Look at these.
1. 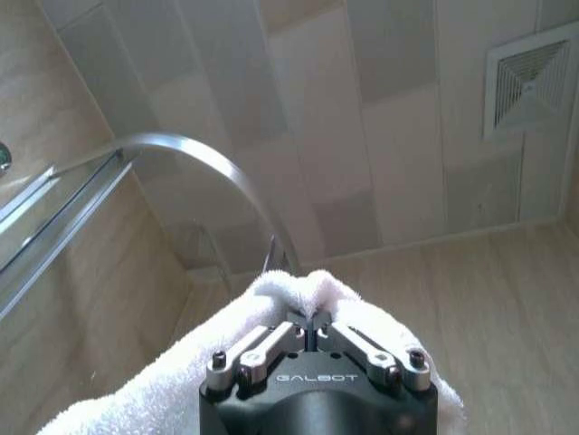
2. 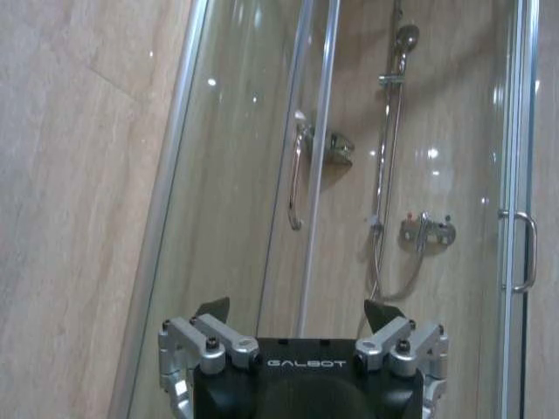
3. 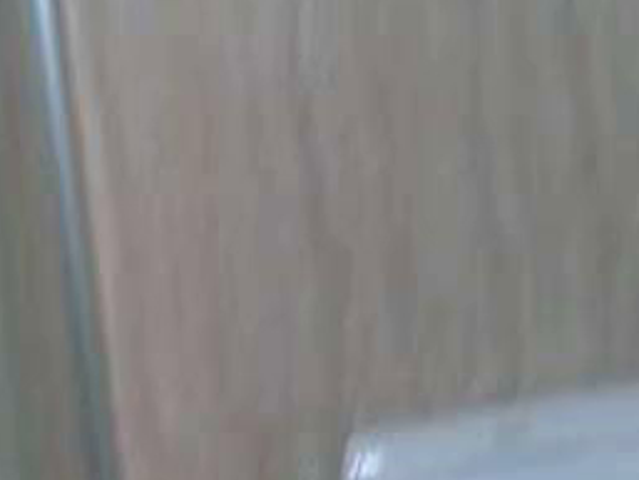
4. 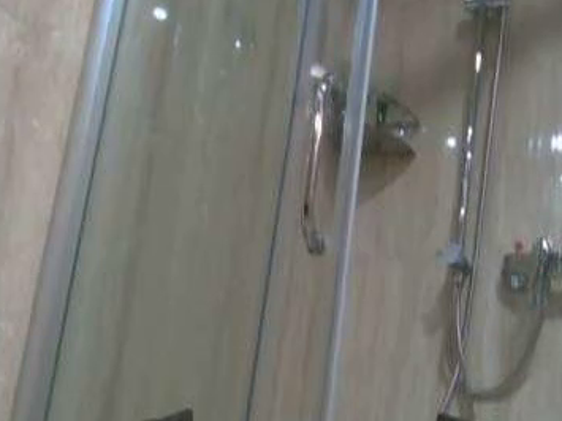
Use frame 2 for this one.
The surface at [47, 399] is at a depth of 512 mm.
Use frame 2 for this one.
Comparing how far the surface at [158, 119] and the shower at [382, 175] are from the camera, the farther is the shower at [382, 175].
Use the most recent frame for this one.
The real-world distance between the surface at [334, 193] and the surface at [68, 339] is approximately 368 mm.
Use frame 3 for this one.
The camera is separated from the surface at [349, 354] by 1034 mm.
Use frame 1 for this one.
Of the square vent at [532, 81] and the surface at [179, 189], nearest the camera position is the square vent at [532, 81].
